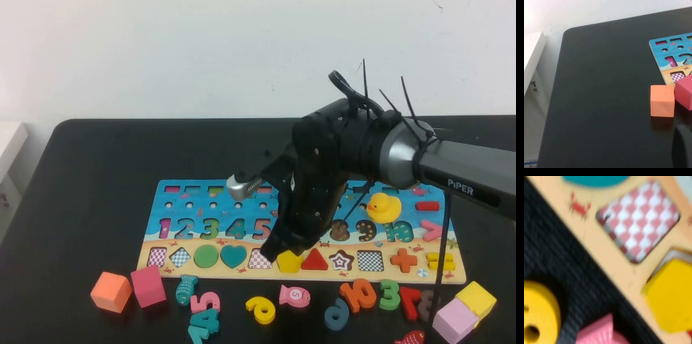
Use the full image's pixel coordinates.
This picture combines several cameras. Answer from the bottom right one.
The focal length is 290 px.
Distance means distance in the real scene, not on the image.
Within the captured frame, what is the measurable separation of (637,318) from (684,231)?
0.175 ft

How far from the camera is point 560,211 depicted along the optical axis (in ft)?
0.472

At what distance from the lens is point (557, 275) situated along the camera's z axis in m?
0.157

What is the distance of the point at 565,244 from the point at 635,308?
52 mm

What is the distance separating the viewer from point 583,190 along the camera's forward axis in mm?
141

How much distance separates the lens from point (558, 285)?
158mm

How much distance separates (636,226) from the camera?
14.8 centimetres

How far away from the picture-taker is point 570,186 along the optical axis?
0.462 ft

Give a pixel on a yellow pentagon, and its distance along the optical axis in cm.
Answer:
(681,293), 14.6 cm

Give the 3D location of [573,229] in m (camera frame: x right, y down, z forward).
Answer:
(-0.018, -0.015, 0.146)

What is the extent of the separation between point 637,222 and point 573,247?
36 millimetres

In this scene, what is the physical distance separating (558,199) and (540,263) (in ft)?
0.118

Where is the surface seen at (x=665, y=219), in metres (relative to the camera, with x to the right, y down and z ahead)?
(0.029, -0.021, 0.147)

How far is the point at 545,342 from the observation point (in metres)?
0.152

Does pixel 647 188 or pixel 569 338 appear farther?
pixel 569 338

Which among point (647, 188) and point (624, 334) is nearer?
point (647, 188)

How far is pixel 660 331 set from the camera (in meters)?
0.163
